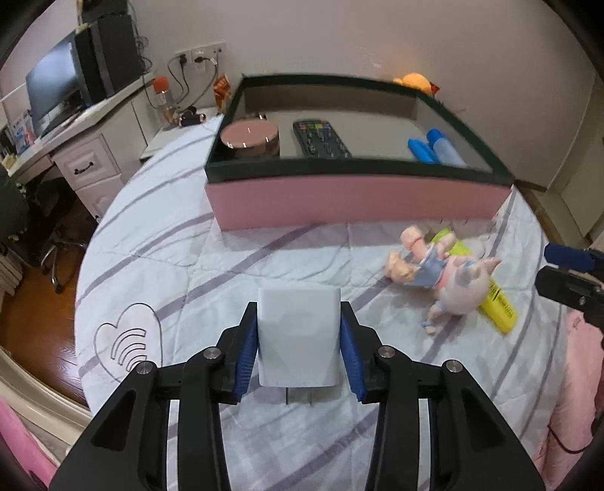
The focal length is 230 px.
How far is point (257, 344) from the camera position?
104 mm

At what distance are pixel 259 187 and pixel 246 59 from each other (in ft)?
3.452

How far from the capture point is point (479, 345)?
0.118m

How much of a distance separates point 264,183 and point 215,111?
1043mm

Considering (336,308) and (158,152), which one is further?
(158,152)

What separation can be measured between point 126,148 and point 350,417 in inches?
38.62

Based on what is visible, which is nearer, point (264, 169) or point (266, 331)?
point (266, 331)

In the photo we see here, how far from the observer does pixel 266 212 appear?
0.163m

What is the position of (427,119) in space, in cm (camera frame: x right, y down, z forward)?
(19.9, -19.5, 27.1)

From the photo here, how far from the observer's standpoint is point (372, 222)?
0.589 feet

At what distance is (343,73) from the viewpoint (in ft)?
2.830

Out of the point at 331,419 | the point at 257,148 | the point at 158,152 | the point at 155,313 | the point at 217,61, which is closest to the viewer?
the point at 331,419

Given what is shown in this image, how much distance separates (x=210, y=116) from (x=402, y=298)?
1.076 metres

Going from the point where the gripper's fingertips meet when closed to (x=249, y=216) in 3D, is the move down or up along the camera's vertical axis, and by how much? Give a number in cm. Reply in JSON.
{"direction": "up", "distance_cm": 5.8}

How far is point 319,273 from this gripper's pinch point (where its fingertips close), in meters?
0.032

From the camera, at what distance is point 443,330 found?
12.8 centimetres

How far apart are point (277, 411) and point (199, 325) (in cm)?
6.9

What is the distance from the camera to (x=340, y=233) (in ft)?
0.565

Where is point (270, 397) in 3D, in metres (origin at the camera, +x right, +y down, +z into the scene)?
(-0.014, 0.081, 0.107)

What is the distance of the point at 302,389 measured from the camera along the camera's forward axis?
0.361 ft

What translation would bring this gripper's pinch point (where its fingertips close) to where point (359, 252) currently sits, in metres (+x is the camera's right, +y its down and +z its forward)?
(0.045, -0.032, 0.032)

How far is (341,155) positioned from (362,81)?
186 mm

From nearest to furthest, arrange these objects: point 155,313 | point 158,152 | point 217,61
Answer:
point 155,313 → point 158,152 → point 217,61

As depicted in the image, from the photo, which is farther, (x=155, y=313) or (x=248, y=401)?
(x=155, y=313)

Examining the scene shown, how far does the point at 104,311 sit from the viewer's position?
125mm

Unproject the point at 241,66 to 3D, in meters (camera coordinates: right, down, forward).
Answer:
(-0.254, -0.833, 0.801)

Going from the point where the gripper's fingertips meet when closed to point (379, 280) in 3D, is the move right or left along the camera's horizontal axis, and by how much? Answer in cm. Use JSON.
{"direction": "right", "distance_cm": 5.6}
